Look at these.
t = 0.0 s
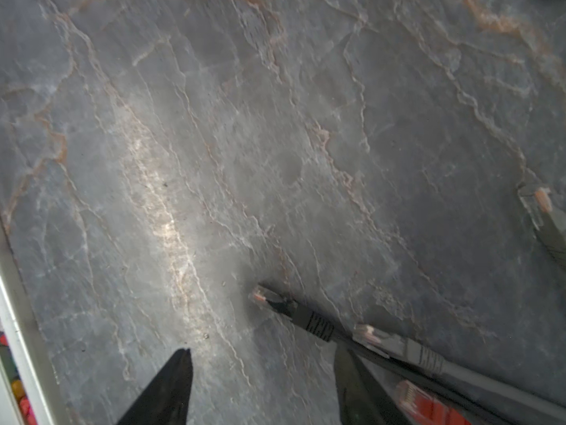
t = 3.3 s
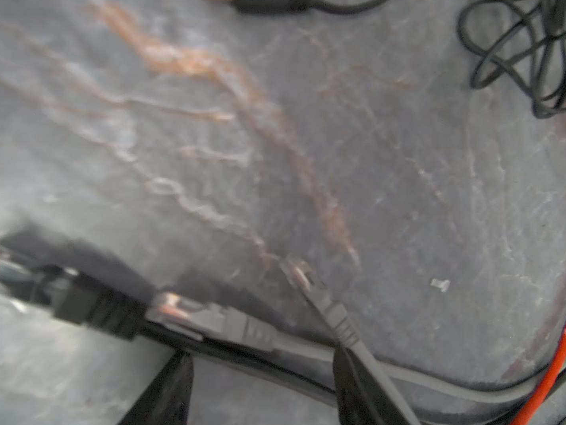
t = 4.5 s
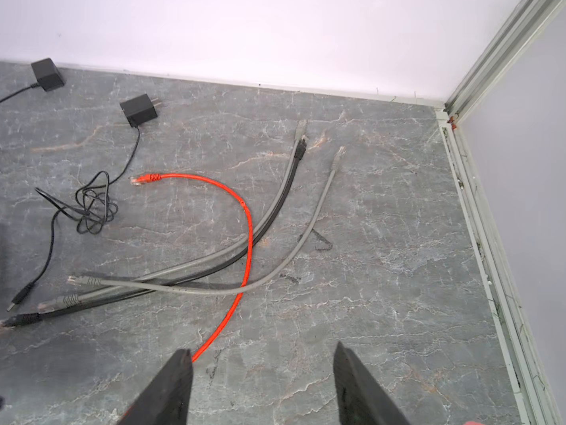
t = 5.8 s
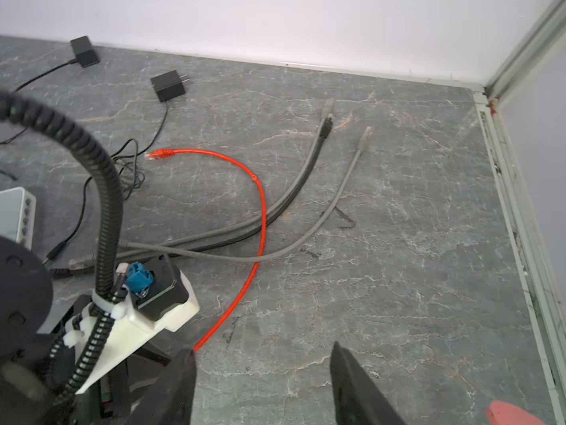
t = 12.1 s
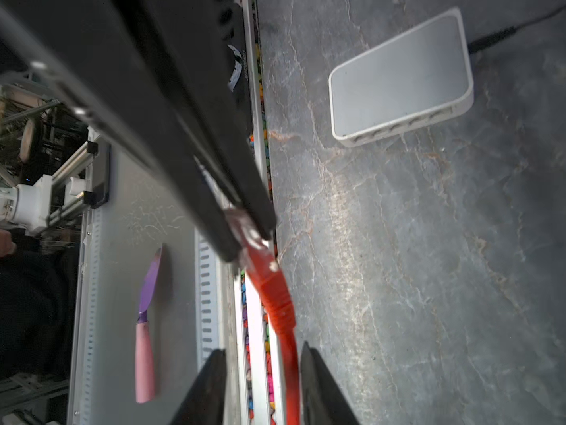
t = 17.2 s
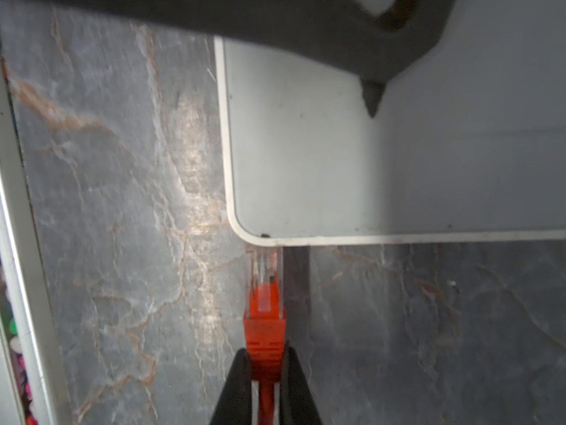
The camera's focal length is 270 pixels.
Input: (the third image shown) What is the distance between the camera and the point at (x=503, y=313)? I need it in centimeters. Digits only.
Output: 39.0
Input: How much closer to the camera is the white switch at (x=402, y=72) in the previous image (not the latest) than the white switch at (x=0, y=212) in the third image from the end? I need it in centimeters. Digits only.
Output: 11.1
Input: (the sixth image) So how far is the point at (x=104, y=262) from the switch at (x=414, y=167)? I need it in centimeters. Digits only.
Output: 11.9
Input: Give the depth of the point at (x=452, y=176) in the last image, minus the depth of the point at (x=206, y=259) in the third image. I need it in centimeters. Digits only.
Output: -28.1
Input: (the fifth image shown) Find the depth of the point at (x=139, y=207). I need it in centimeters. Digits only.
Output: 47.8
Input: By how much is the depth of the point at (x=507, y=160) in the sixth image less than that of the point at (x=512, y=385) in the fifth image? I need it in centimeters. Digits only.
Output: 10.6
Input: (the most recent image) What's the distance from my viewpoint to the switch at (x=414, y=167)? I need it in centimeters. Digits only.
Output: 7.5
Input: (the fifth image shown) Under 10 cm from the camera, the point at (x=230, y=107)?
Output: Yes.
